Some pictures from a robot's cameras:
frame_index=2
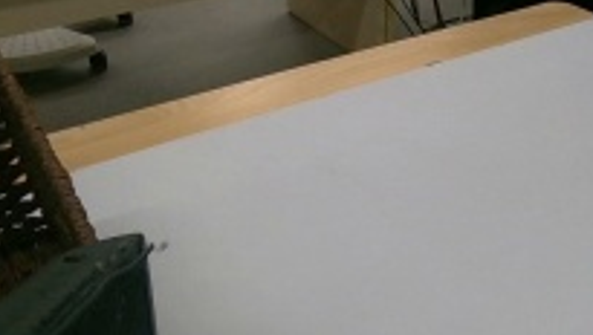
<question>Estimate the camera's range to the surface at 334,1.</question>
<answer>~1990 mm</answer>
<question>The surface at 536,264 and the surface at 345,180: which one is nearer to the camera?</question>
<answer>the surface at 536,264</answer>
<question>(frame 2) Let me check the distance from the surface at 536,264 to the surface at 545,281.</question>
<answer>~15 mm</answer>
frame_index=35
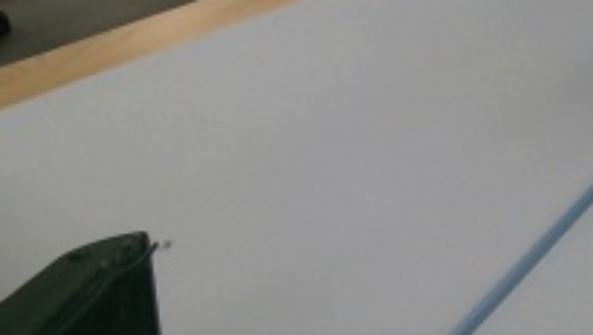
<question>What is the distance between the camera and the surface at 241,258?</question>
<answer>~309 mm</answer>
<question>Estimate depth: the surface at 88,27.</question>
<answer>~1829 mm</answer>
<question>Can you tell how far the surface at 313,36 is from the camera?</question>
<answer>~475 mm</answer>
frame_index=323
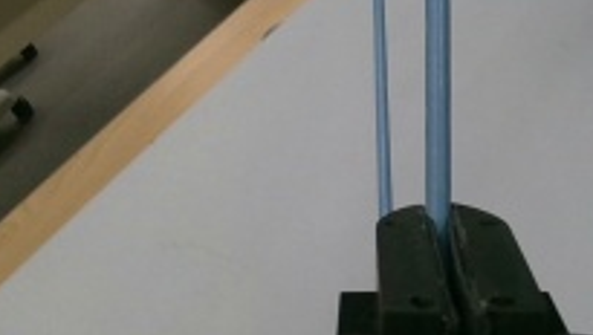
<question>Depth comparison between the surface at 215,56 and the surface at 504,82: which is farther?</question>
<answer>the surface at 215,56</answer>
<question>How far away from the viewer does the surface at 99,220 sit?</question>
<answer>~432 mm</answer>
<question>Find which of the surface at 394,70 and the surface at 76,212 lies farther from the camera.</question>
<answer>the surface at 76,212</answer>
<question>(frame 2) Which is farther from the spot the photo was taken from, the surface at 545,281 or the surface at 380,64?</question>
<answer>the surface at 380,64</answer>
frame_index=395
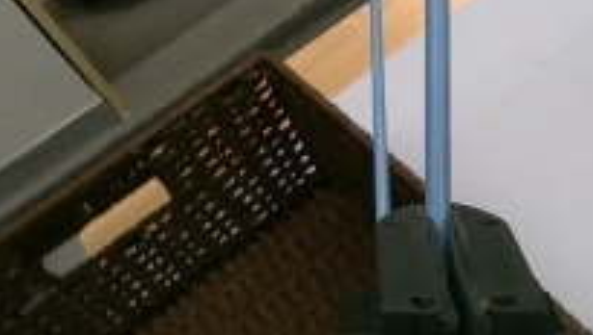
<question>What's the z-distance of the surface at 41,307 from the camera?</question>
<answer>~383 mm</answer>
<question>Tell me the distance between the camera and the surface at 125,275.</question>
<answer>~403 mm</answer>
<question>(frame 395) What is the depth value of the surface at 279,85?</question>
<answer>~371 mm</answer>
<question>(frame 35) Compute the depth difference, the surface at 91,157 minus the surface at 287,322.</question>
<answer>~105 mm</answer>
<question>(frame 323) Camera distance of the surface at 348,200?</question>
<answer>~356 mm</answer>
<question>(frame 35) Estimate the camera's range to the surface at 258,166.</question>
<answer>~363 mm</answer>
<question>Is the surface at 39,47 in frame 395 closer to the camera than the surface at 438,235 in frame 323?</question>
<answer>no</answer>
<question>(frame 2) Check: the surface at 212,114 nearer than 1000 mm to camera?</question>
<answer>yes</answer>
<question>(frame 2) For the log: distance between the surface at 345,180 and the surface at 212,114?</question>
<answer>~165 mm</answer>
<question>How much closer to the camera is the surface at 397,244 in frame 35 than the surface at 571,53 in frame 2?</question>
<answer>271 mm</answer>
